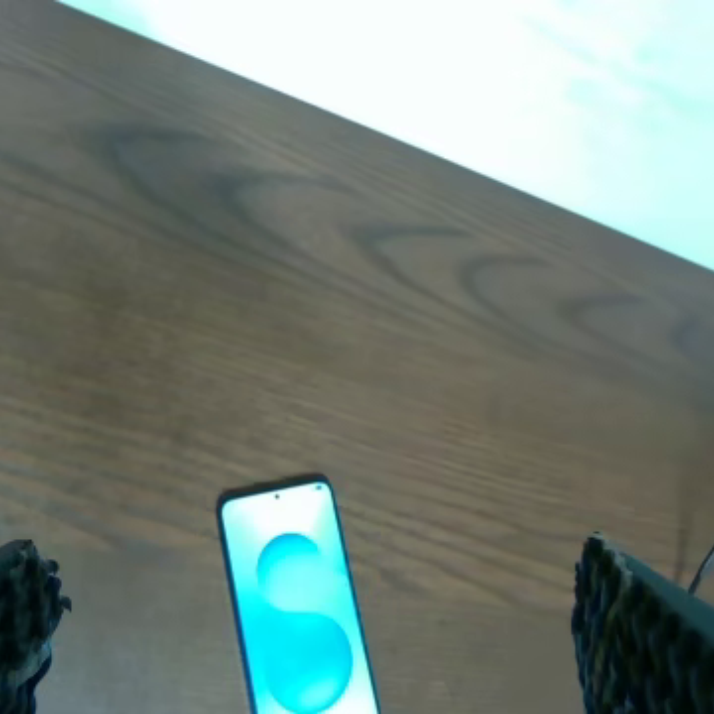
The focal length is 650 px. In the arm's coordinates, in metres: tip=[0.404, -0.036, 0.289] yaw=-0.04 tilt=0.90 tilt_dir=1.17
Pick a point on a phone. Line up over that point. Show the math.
Phone: at (294, 625)
Spot straight below the gripper: (95, 596)
Gap right in the image ≈ 0.113 m
Gap up in the image ≈ -0.015 m
Image right, in the arm's axes = (cos(yaw), sin(yaw)) = (cos(-0.04), sin(-0.04)) = (0.999, -0.040)
Image up, in the arm's axes = (-sin(yaw), cos(yaw)) = (0.040, 0.999)
Move = gap right · image right + gap up · image up = 0.113 · (0.999, -0.040) + (-0.015) · (0.040, 0.999) = (0.112, -0.020) m
Goal = tip + move = (0.404, -0.036) + (0.112, -0.020) = (0.516, -0.056) m
Length of the move = √(0.112² + (-0.020)²) = 0.114 m
Lined up before moving (within 0.02 m)? 0.114 ≥ 0.02, so no
